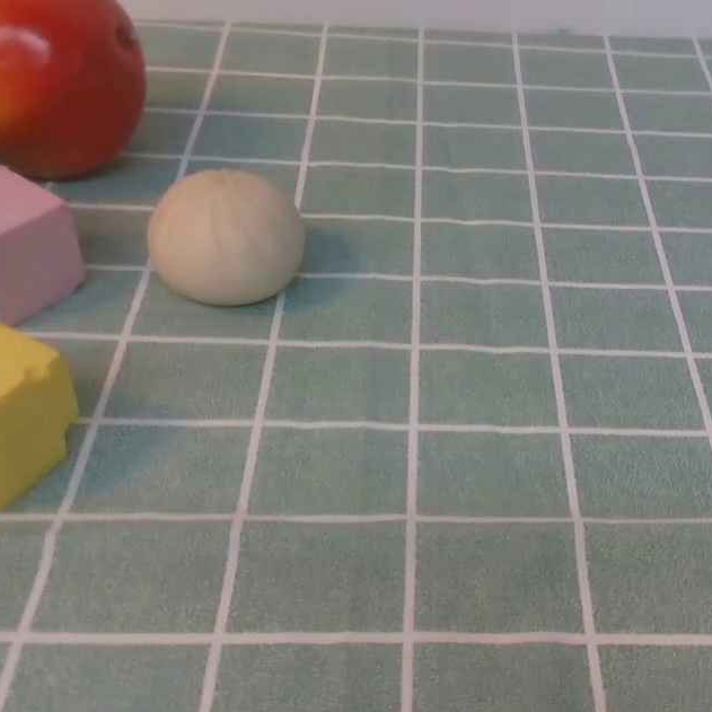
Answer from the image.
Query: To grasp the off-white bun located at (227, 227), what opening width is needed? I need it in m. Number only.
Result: 0.052
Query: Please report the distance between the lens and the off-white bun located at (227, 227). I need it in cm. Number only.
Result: 34.3
